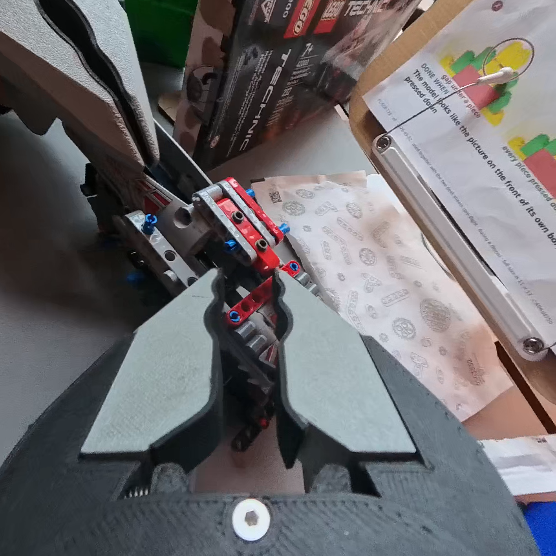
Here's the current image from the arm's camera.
**Question:** Measure how far the spot at (179, 302) and the spot at (357, 219) are from each other. Measure in cm.
**Answer:** 24.4

**Question:** Now determine: the spot at (357, 219) or the spot at (164, 394), which is farther from the camera?
**Answer:** spot at (357, 219)

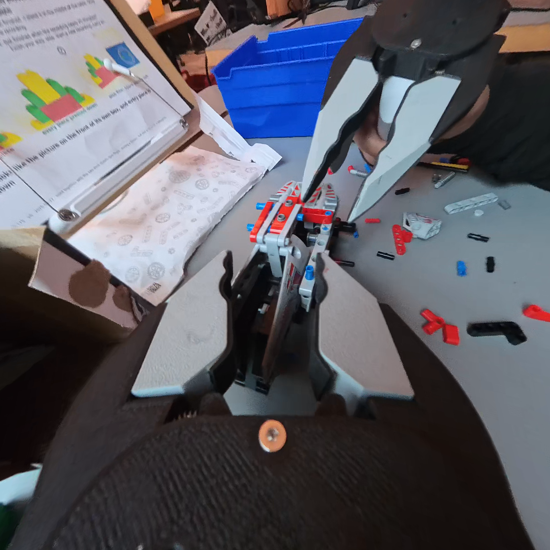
**Question:** Measure how far the spot at (233, 38) and the spot at (143, 111) are from each other. Measure in cm.
**Answer:** 56.3

**Question:** Now determine: the spot at (445, 230) or the spot at (143, 111), which is farther from the camera?
**Answer:** spot at (143, 111)

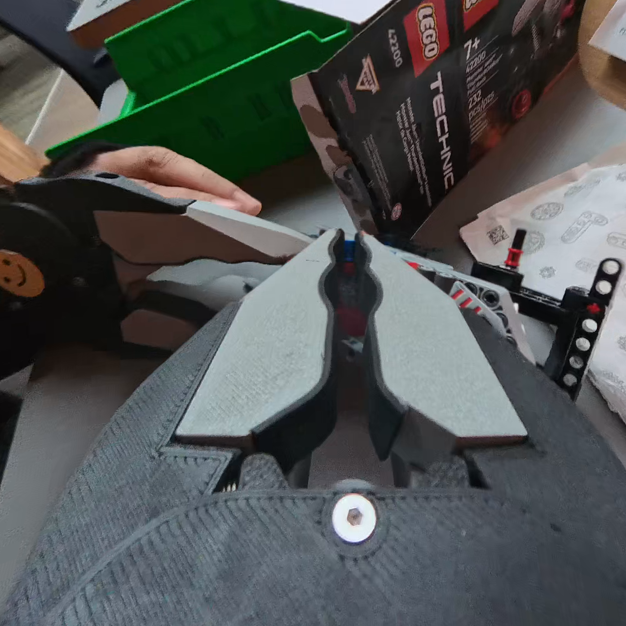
**Question:** Measure how far the spot at (99, 29) and the spot at (293, 185) are from each other. Measure in cm.
**Answer:** 54.6

**Question:** Now determine: the spot at (131, 51) or the spot at (99, 29), which is farther from the camera?
**Answer:** spot at (99, 29)

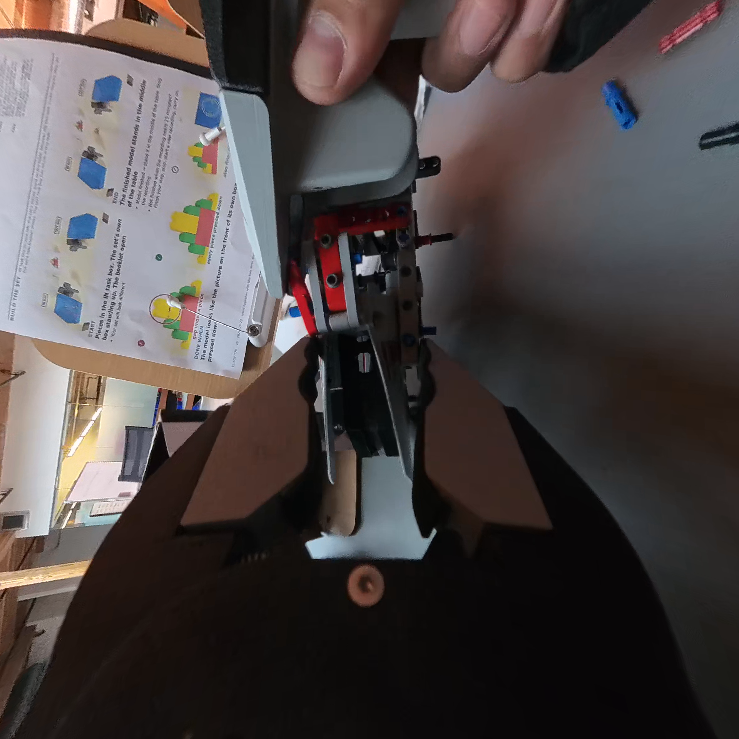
**Question:** Measure how far the spot at (95, 208) and the spot at (498, 404) are from each other. Measure in cm.
**Answer:** 40.5

**Question:** Now determine: the spot at (206, 200) or the spot at (518, 528), which is farther from the camera?
**Answer:** spot at (206, 200)

